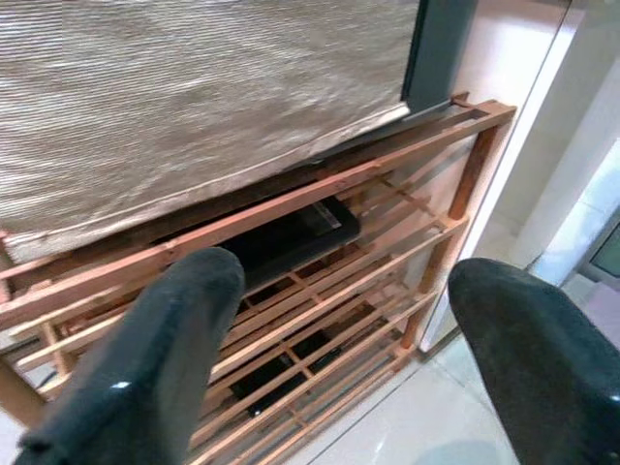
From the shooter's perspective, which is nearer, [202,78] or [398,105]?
[202,78]

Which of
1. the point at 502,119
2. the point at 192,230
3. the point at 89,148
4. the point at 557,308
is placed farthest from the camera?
the point at 502,119

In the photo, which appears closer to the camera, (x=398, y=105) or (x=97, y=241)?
(x=97, y=241)

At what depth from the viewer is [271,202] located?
31.6cm

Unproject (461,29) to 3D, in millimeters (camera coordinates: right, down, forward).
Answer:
(138, -192, 374)

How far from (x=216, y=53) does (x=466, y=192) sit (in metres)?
0.459

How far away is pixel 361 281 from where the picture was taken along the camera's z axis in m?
0.516

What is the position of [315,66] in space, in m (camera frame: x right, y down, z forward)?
(0.000, -0.115, 0.275)

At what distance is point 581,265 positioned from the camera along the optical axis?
1170mm

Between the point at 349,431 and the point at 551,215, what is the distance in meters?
0.644

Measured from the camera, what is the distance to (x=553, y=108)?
1.696 ft

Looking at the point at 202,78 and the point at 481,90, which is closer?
the point at 202,78

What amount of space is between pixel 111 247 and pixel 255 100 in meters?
0.138

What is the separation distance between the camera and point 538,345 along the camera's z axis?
0.221 ft

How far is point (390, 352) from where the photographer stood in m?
0.849

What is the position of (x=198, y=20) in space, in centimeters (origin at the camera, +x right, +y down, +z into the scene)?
(-6.2, -11.2, 20.9)

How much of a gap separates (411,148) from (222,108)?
212mm

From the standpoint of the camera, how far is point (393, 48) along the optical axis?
32.0 centimetres

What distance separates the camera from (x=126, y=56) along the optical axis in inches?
7.73

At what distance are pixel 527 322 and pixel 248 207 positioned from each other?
0.264 m

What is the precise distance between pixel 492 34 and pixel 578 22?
0.294ft

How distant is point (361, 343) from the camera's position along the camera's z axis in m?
0.676

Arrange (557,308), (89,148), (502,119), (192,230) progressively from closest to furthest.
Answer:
(557,308) < (89,148) < (192,230) < (502,119)
